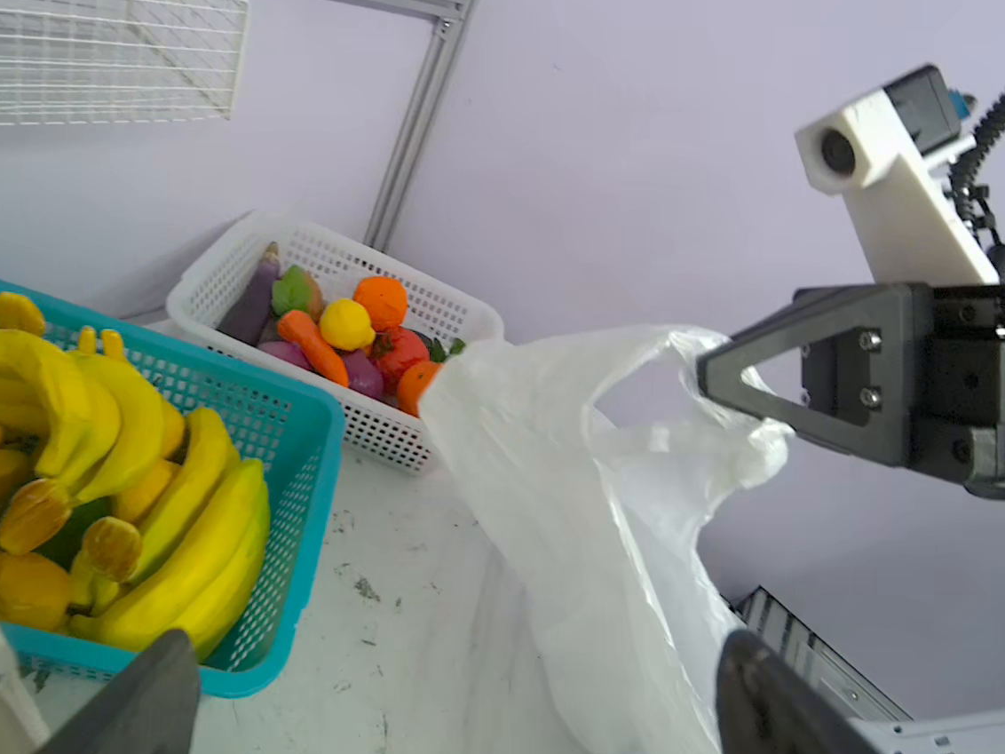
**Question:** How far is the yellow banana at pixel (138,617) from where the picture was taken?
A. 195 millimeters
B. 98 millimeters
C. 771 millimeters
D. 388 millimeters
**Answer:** D.

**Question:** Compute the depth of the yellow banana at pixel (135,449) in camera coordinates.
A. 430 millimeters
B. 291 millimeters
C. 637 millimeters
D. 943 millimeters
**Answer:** A.

